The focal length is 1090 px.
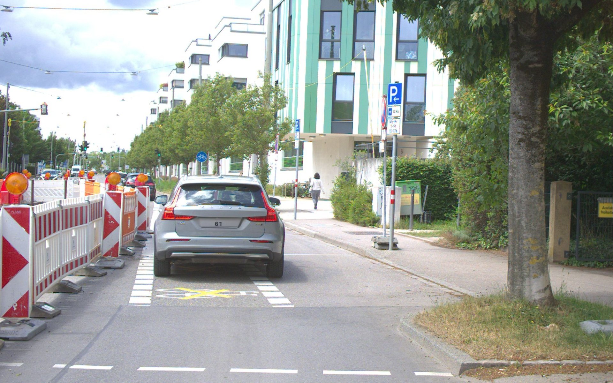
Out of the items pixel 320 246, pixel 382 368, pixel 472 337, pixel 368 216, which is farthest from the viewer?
pixel 368 216

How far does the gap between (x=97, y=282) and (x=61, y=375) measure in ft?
21.7

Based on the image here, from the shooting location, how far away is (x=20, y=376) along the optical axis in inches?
318

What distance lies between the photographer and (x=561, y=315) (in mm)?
10297

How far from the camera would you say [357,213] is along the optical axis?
34.8 metres

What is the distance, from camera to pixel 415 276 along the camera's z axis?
16560mm

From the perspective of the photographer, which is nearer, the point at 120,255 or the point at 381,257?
the point at 120,255

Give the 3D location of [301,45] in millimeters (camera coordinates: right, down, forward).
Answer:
(-158, -7644, 59299)

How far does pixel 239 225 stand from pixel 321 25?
44.6m

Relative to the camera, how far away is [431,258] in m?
20.0

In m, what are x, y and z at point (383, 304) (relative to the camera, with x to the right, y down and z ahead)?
(0.93, 1.37, 12.82)

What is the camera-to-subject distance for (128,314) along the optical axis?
452 inches

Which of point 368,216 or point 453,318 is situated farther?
point 368,216

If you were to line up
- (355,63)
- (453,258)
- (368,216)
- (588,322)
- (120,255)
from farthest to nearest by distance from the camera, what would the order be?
(355,63) → (368,216) → (453,258) → (120,255) → (588,322)

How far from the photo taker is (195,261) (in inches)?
590

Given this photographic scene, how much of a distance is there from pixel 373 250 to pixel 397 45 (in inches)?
1471

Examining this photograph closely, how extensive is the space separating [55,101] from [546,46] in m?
72.7

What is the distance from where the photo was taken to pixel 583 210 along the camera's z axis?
2179 cm

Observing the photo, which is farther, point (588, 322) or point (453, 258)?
point (453, 258)

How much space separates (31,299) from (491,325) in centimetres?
425

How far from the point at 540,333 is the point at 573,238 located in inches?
378

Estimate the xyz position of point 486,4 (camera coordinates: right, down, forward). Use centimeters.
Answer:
(139, -139, 834)

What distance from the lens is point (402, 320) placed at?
11.6 m
